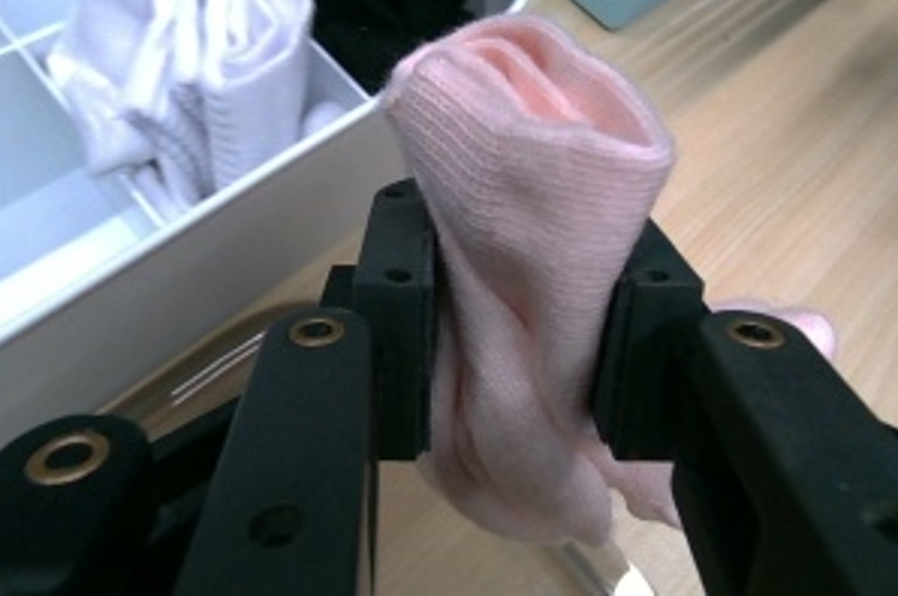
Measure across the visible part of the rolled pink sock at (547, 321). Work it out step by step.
Physical size ≈ 7.5 cm
Edges: (517, 17), (569, 541)
Size in the image = √((569 − 517)² + (541 − 17)²) = 527 px
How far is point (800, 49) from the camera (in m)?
0.302
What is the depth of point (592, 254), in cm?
8.0
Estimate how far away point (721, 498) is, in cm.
7.0
